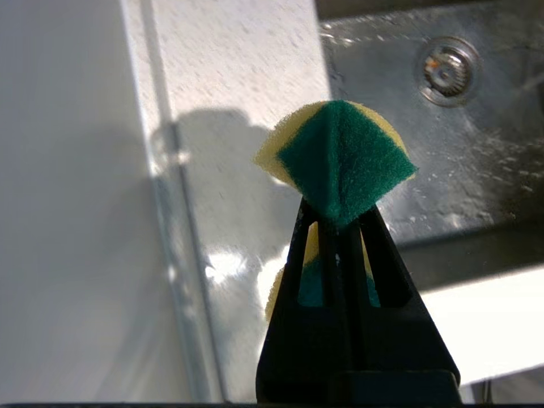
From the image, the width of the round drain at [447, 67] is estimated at 110 millimetres.
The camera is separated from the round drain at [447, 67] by 630 millimetres.
